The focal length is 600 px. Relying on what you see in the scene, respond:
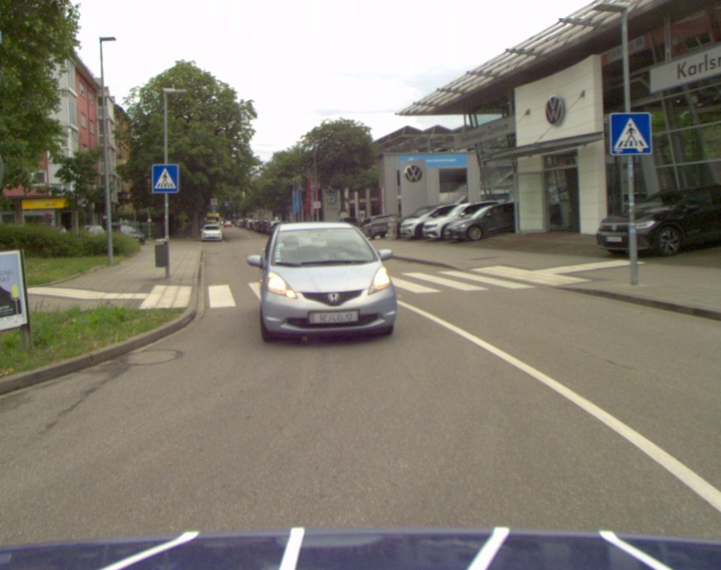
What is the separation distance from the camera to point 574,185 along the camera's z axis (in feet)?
86.2

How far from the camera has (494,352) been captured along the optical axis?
742cm

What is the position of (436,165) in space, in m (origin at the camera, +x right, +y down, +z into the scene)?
(7.24, -11.92, 59.62)

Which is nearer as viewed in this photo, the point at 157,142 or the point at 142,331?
the point at 142,331

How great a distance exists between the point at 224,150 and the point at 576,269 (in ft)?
140

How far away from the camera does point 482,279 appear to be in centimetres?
1532

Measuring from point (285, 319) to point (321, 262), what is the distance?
2.84 m

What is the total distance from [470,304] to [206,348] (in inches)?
204

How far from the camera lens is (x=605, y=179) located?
20977 mm

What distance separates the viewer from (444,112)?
111 feet

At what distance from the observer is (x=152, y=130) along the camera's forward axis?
163ft

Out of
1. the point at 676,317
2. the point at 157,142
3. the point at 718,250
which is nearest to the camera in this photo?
the point at 676,317

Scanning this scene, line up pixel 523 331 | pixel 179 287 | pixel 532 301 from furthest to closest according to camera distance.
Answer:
pixel 179 287, pixel 532 301, pixel 523 331

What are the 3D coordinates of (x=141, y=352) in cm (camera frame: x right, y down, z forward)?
(-284, 85, 762)

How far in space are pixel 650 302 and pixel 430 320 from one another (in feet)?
12.2

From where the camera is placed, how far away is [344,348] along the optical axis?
7815 millimetres

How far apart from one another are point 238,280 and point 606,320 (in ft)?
34.3

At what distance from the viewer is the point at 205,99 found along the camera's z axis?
182ft

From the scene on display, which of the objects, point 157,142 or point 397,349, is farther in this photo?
point 157,142

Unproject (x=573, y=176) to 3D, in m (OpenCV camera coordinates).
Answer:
(8.85, -4.64, 26.21)

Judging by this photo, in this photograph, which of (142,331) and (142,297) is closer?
(142,331)

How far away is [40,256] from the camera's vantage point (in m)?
25.0

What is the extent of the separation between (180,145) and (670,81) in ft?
129
